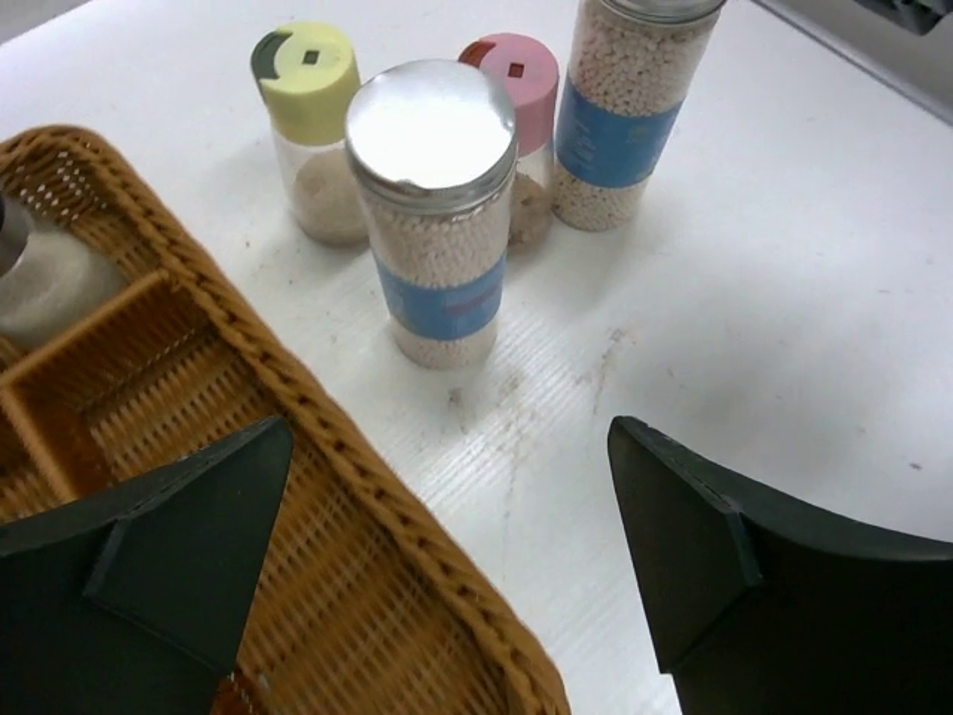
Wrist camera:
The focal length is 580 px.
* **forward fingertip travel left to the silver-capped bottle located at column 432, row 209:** 79 mm
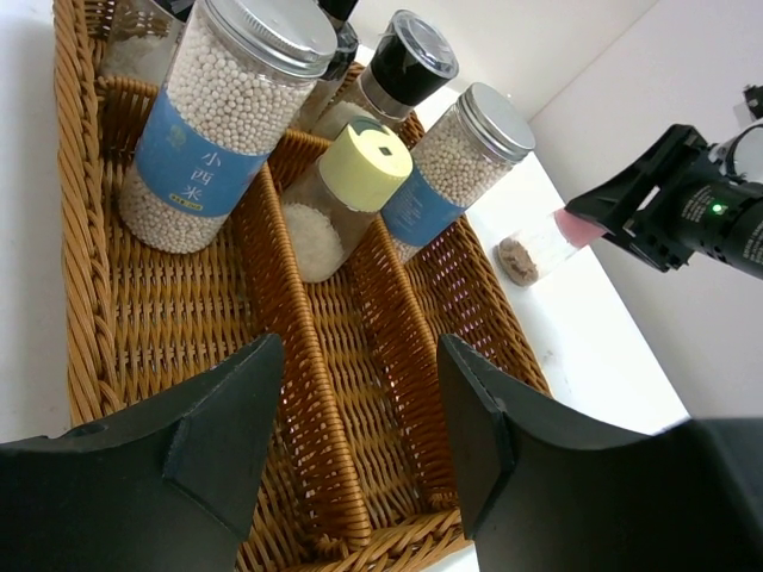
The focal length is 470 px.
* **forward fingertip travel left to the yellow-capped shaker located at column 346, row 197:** 132 mm
